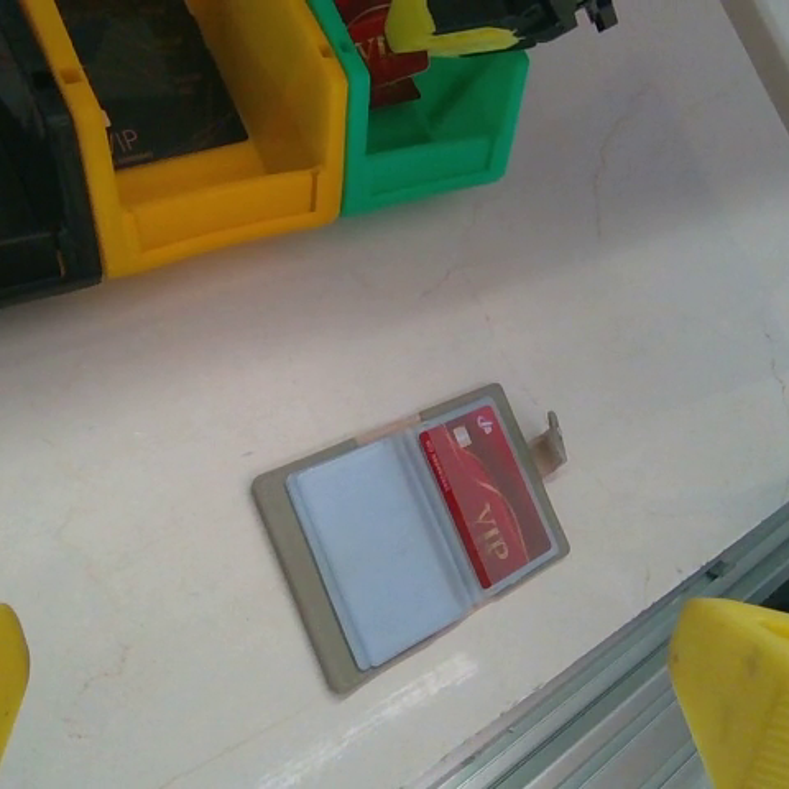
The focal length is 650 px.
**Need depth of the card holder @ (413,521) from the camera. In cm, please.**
Its depth is about 31.9 cm.

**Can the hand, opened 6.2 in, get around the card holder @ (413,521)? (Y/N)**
Y

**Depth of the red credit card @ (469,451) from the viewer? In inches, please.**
I'd estimate 13.5 in.

